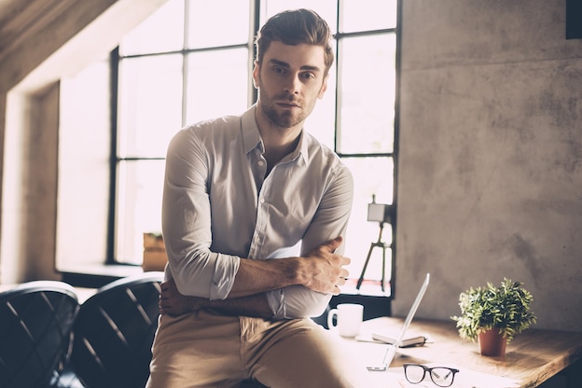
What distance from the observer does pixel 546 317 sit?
3.10 meters

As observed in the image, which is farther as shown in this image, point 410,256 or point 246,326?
point 410,256

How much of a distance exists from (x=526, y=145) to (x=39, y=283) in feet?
8.04

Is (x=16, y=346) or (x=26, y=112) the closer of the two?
(x=16, y=346)

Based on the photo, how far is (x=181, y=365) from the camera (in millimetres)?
1687

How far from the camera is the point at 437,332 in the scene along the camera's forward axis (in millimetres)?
2945

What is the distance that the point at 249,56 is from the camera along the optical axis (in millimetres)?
4414

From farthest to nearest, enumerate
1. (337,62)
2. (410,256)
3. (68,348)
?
1. (337,62)
2. (410,256)
3. (68,348)

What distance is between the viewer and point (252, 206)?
6.18 feet

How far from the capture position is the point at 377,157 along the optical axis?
3.97 metres

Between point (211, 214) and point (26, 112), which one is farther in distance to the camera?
point (26, 112)

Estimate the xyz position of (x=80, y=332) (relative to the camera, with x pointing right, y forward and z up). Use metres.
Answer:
(-0.87, 2.47, -0.57)

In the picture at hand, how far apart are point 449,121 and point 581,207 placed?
2.69 feet

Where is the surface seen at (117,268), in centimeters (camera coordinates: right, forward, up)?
(-142, 489, -61)

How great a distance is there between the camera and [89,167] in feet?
16.4

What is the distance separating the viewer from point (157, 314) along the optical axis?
2.69 m

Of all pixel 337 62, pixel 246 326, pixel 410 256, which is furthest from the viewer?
pixel 337 62

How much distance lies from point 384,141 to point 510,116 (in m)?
0.97

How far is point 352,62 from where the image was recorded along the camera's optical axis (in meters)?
4.13

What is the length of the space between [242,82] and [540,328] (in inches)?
106

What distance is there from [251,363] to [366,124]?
102 inches

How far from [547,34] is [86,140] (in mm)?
3567

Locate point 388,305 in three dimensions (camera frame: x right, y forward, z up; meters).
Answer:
(0.59, 3.62, -0.67)
